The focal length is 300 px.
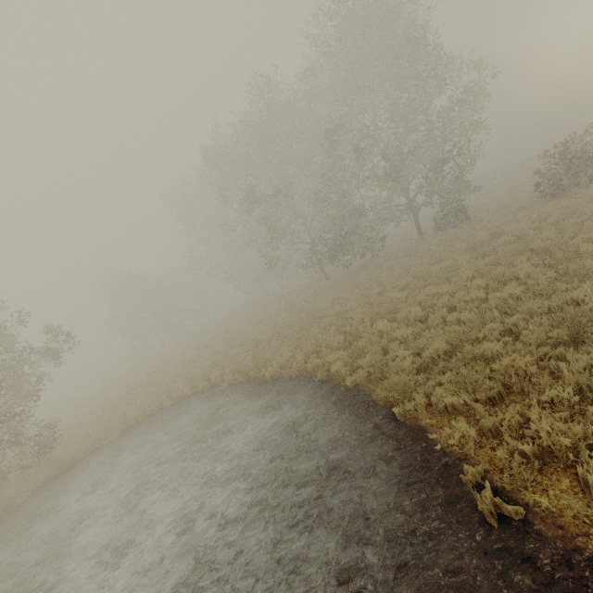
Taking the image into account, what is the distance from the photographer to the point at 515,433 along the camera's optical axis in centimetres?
467

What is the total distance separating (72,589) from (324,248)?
71.4 feet

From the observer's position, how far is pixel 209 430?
10.6 m

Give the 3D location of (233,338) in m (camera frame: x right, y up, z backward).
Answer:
(-4.70, -3.17, -22.30)

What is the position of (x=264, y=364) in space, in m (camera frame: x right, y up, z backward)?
(-1.42, -3.03, -13.20)

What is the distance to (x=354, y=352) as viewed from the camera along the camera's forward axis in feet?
30.6

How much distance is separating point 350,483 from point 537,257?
32.7 feet

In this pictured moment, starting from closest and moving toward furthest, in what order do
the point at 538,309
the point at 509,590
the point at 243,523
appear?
the point at 509,590
the point at 243,523
the point at 538,309

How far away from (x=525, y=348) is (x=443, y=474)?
302cm

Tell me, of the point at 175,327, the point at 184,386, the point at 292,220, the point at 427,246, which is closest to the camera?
the point at 184,386

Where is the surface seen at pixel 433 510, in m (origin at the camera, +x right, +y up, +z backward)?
(2.01, -3.15, -4.35)

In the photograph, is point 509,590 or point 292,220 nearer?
point 509,590

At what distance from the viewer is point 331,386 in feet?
30.3

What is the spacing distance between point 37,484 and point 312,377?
13599mm

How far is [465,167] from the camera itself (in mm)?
20031

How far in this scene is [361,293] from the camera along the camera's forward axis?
1689 cm

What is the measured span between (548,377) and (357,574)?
4303 mm

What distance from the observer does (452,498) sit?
4383mm

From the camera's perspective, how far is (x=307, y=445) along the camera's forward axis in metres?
7.20

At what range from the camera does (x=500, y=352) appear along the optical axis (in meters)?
6.71

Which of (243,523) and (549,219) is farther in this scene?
(549,219)

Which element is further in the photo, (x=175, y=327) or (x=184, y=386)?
(x=175, y=327)
